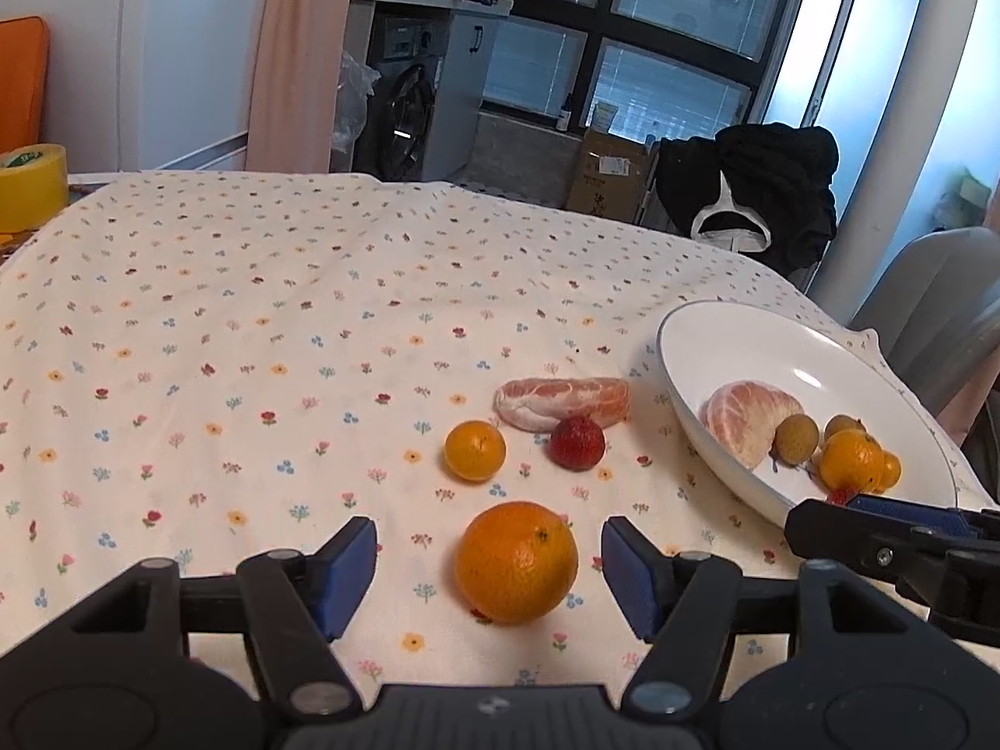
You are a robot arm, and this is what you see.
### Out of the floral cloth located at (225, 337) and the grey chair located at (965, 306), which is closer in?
The floral cloth, it seems.

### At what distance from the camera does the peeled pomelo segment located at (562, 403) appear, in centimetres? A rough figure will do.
Approximately 27 centimetres.

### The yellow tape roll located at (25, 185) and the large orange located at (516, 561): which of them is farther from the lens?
The yellow tape roll sits farther back.

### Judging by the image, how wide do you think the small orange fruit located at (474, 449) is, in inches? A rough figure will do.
I'd put it at 1 inch.

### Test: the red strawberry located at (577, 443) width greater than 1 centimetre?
Yes.

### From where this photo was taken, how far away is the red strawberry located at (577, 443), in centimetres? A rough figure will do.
26 centimetres or so.

